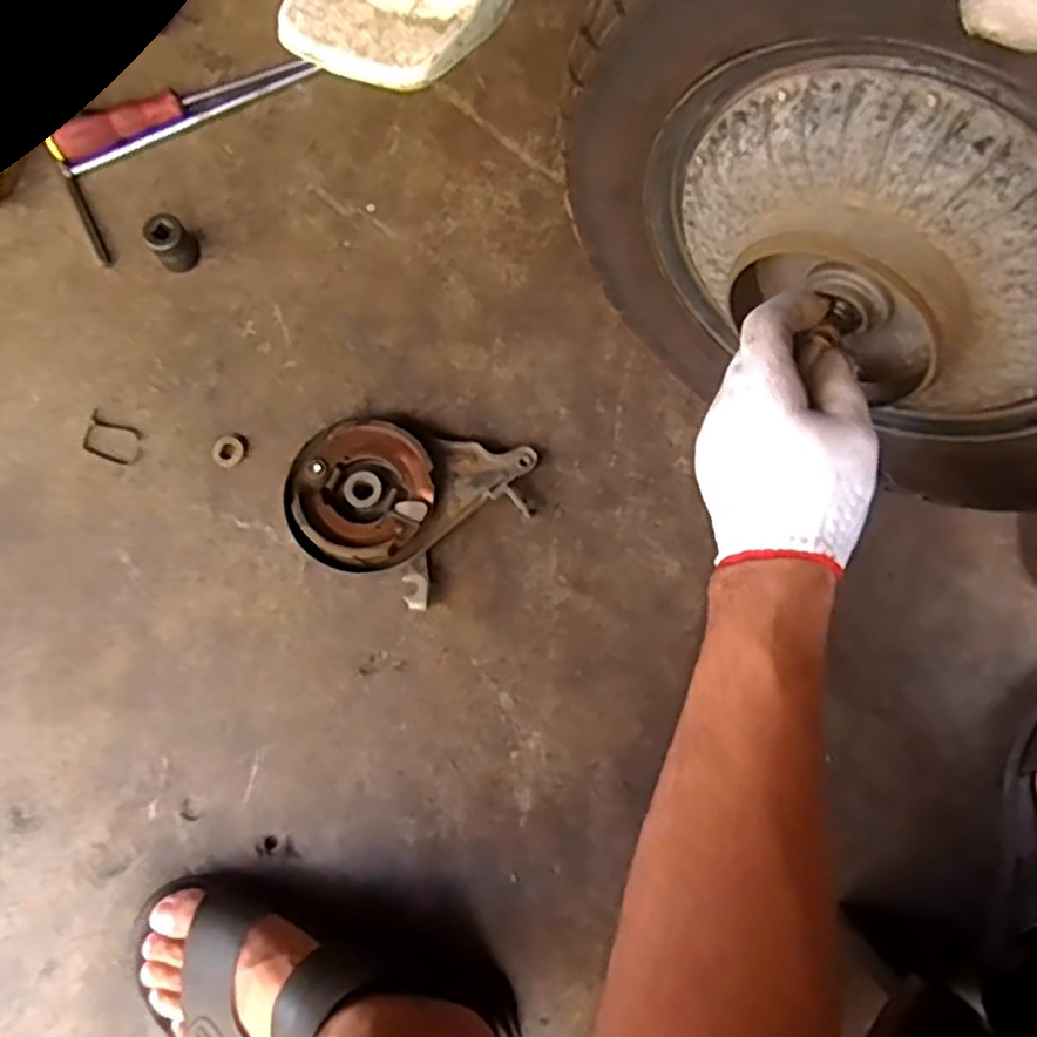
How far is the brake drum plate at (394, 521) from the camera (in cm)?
58.7
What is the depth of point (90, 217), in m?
0.651
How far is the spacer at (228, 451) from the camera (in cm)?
61.4
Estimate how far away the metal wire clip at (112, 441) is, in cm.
61.0
